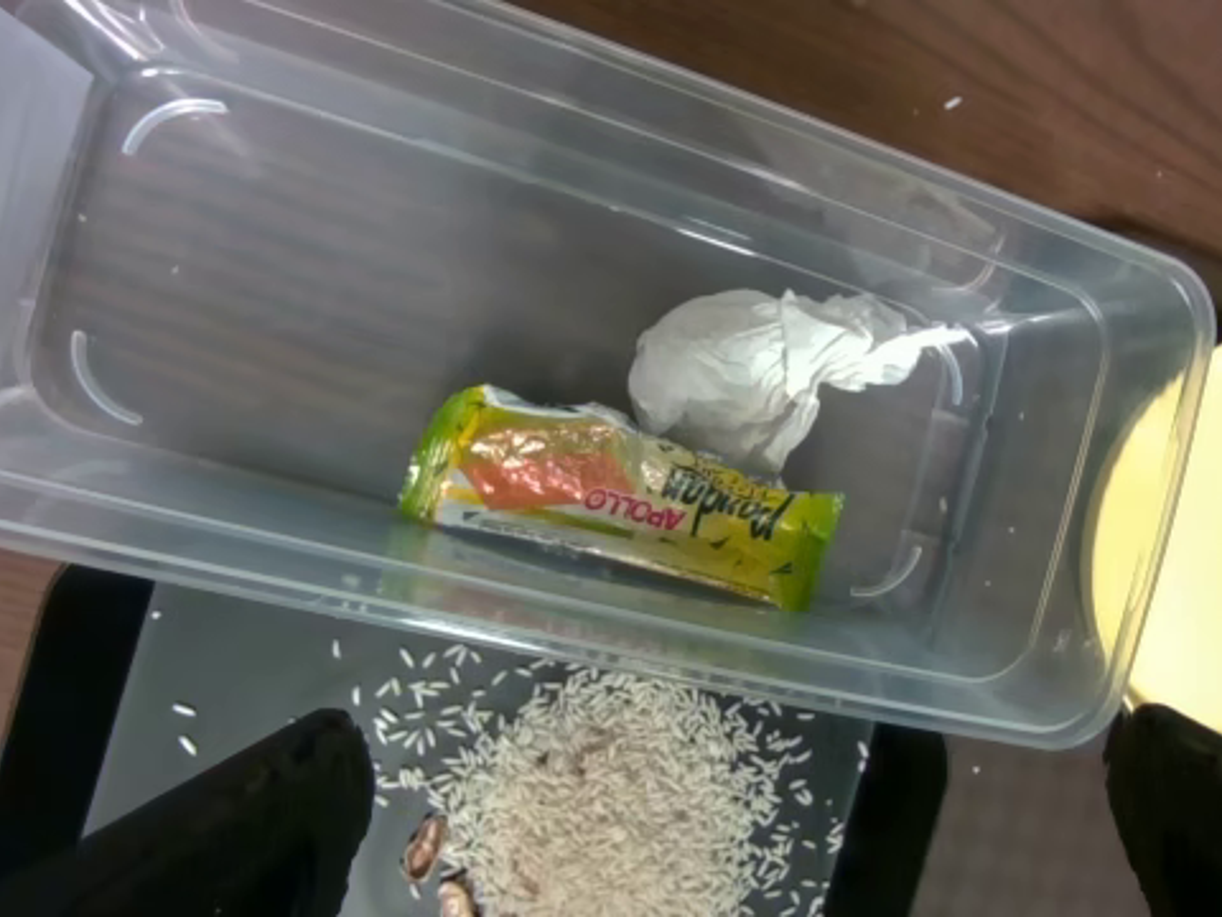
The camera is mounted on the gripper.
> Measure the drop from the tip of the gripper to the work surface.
approximately 19.8 centimetres
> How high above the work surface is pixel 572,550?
approximately 1.7 centimetres
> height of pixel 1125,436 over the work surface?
approximately 8.9 centimetres
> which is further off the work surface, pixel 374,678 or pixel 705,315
pixel 705,315
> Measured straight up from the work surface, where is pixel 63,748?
approximately 1.6 centimetres
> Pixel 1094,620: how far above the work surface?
approximately 9.4 centimetres
